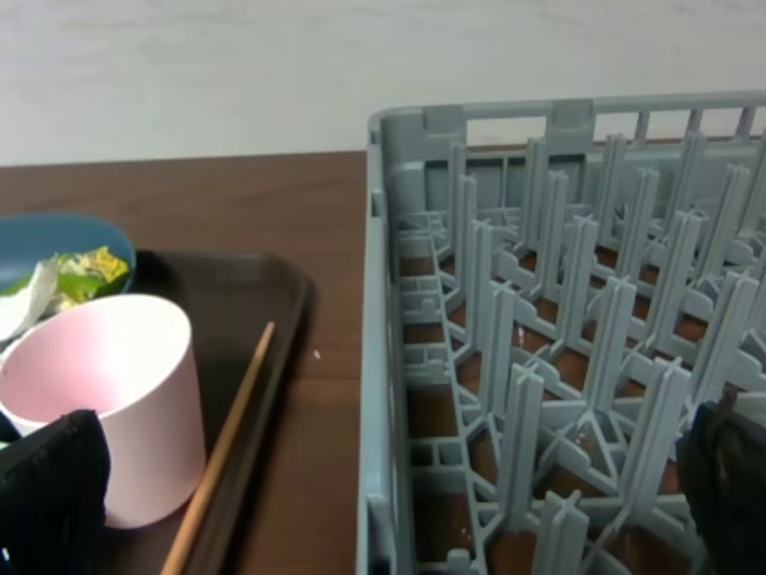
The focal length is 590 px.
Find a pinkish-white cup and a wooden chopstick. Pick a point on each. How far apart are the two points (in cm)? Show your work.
Pinkish-white cup: at (104, 359), depth ≈ 27.4 cm
Wooden chopstick: at (193, 519), depth ≈ 26.1 cm
Offset in the image plane ≈ 8.3 cm
Depth offset = 27.4 - 26.1 = 1.3 cm
Straight-line distance = sqrt(offset in the image plane^2 + depth offset^2) = sqrt(8.3^2 + 1.3^2) = 8.4 cm
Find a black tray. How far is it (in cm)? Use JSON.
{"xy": [237, 292], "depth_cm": 41.4}
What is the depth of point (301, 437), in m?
0.306
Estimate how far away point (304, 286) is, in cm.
40.9
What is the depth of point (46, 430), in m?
0.086
